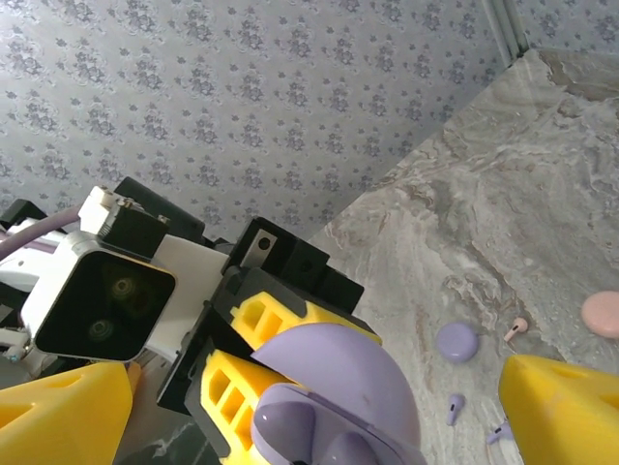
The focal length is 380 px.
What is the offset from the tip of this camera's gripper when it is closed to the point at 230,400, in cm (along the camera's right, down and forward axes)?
(-3.0, 2.5, 4.2)

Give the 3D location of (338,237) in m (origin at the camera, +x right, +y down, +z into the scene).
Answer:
(0.054, 0.010, 0.749)

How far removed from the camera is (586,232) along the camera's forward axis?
45.8 centimetres

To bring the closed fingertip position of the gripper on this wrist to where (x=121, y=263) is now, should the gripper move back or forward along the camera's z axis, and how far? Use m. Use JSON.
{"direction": "forward", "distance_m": 0.046}

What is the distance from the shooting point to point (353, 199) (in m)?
0.87

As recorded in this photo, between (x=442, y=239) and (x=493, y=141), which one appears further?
(x=493, y=141)

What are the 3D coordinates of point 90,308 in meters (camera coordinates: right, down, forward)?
(-0.077, 0.026, 0.131)

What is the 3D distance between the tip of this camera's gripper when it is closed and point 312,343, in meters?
0.008

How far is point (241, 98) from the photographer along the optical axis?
0.69 meters

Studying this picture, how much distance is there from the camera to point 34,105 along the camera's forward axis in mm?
603

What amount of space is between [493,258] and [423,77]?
17.28 inches

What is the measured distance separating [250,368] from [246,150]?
0.64 meters

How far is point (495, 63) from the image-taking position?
31.68 inches

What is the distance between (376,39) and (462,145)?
25.8cm

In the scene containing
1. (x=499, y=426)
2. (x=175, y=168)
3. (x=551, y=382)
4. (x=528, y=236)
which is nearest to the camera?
(x=551, y=382)

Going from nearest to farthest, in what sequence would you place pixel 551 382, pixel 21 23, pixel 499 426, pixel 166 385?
pixel 551 382
pixel 166 385
pixel 499 426
pixel 21 23

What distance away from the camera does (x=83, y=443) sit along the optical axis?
7.7 centimetres

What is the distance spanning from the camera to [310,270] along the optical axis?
0.19 meters

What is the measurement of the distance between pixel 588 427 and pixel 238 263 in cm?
14.6

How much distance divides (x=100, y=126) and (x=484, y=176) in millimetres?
652

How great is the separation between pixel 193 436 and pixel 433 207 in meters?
0.58

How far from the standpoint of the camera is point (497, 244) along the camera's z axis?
20.60 inches

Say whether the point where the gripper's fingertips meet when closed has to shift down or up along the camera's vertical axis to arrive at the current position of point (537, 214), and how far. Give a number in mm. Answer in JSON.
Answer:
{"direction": "up", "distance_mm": 61}

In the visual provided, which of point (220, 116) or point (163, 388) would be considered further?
point (220, 116)

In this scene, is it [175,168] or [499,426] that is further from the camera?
[175,168]

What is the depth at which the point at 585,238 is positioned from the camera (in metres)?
0.45

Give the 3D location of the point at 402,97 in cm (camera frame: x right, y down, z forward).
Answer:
(19.1, -28.1, 78.1)
